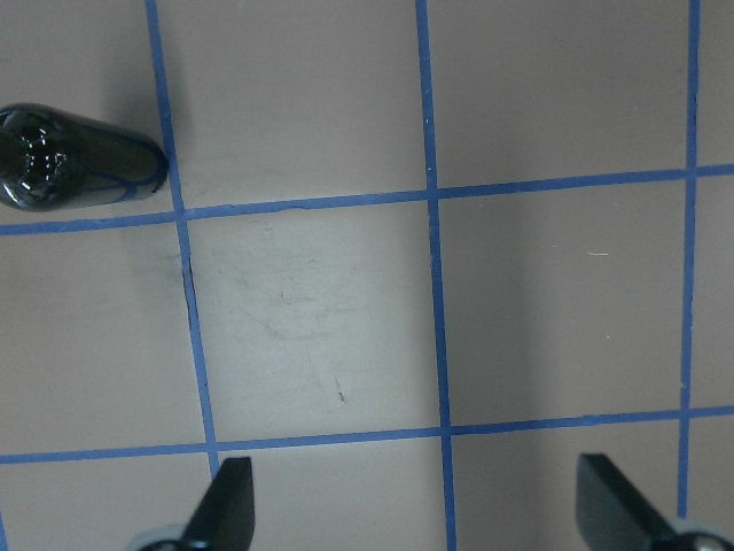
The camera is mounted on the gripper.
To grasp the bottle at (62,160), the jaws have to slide left.
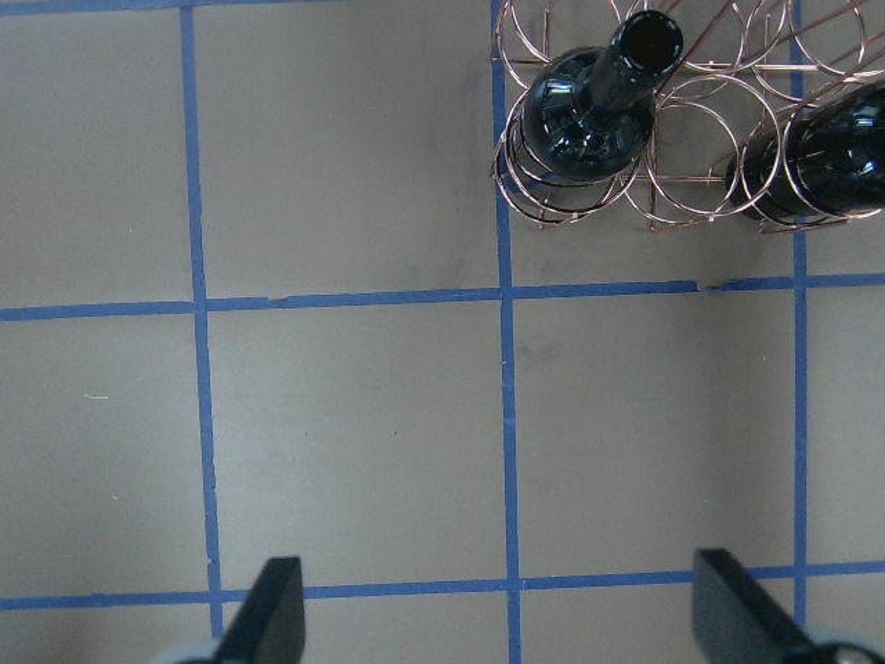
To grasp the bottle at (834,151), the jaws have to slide right.
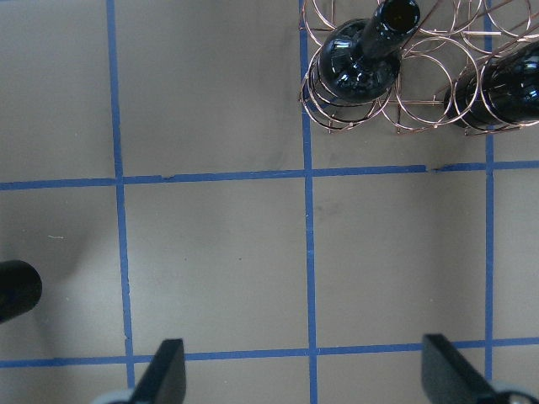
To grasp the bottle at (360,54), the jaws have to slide right.
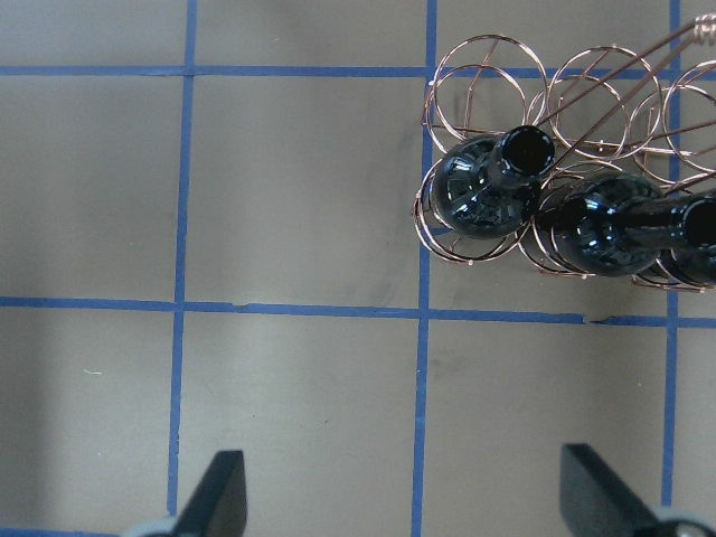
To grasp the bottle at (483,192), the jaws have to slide right.
